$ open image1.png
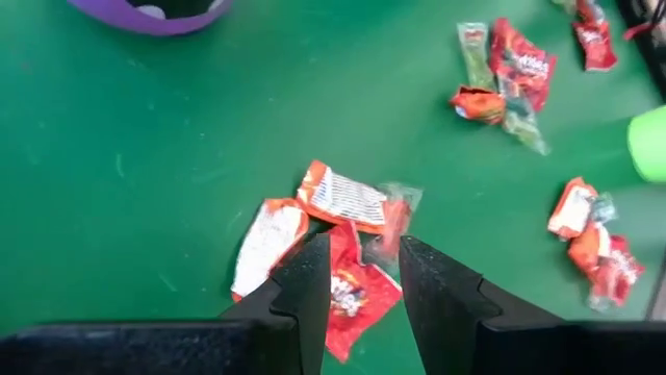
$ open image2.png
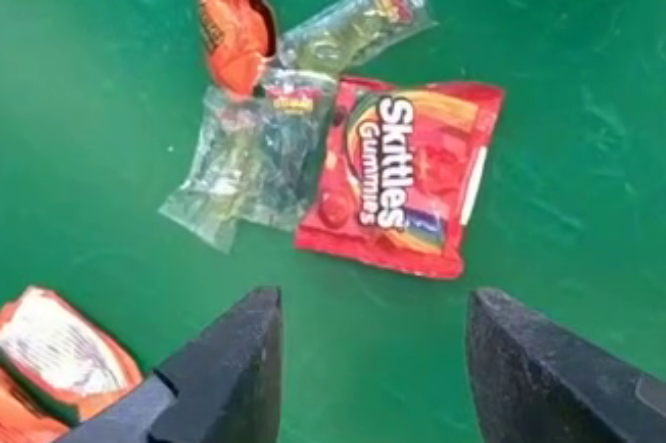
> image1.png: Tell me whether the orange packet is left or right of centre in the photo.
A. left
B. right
B. right
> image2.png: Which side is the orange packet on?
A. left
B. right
A. left
